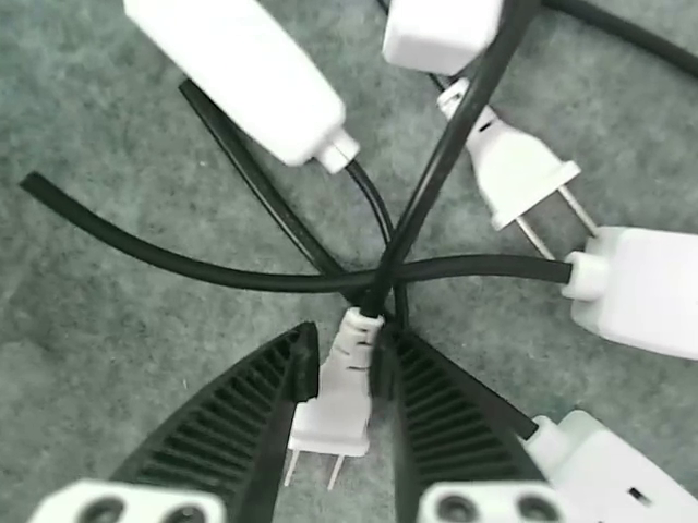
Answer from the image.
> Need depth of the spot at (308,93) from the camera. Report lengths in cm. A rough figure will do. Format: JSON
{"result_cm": 11}
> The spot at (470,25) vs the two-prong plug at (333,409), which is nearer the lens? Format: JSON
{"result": "spot at (470,25)"}
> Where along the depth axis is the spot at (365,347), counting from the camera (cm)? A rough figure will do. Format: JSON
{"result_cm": 12}
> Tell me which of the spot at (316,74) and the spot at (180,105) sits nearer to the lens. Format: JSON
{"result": "spot at (316,74)"}
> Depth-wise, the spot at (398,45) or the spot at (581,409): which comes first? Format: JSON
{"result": "spot at (398,45)"}
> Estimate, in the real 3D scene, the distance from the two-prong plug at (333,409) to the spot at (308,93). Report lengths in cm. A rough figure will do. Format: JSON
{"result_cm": 8}
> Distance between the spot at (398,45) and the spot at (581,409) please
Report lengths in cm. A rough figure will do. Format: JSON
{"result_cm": 11}
